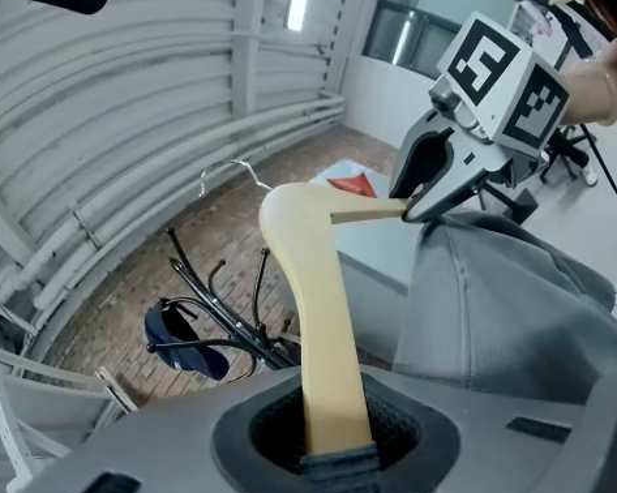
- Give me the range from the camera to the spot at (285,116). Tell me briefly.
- The spot at (285,116) appears at a camera distance of 1905mm.
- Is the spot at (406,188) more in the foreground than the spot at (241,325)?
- Yes.
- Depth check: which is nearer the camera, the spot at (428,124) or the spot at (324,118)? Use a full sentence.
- For the spot at (428,124) versus the spot at (324,118), closer to the camera is the spot at (428,124).
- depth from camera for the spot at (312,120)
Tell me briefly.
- The spot at (312,120) is at a depth of 2246mm.
